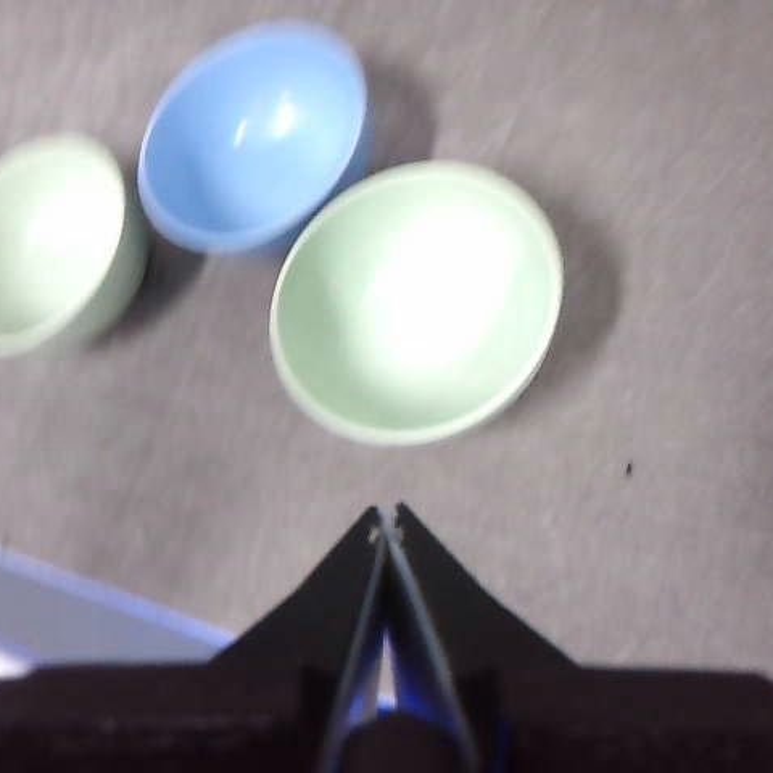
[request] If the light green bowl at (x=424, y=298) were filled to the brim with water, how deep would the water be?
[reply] 0.052 metres
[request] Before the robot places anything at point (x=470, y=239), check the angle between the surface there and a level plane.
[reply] 58°
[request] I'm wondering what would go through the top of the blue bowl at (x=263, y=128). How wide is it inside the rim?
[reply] 0.130 metres
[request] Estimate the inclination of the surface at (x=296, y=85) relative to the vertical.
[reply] 20°
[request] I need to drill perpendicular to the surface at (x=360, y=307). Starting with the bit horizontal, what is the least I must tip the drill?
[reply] 57°
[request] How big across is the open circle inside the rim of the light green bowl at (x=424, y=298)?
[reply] 0.131 metres
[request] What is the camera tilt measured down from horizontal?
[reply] 63°
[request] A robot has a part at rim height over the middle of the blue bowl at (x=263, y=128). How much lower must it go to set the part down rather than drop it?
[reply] 0.051 metres
